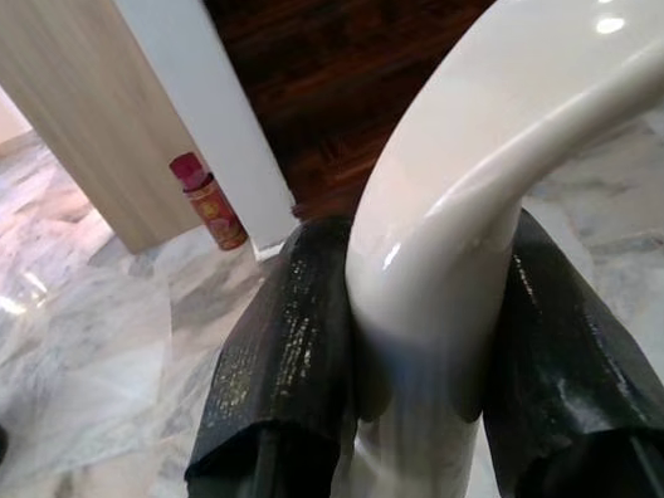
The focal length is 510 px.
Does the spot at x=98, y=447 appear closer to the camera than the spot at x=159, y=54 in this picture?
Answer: no
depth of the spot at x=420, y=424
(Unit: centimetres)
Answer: 7.6
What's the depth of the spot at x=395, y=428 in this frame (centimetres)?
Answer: 7.8
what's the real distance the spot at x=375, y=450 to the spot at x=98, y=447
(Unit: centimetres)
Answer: 128.3
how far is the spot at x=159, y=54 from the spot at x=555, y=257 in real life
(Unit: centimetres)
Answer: 107.6
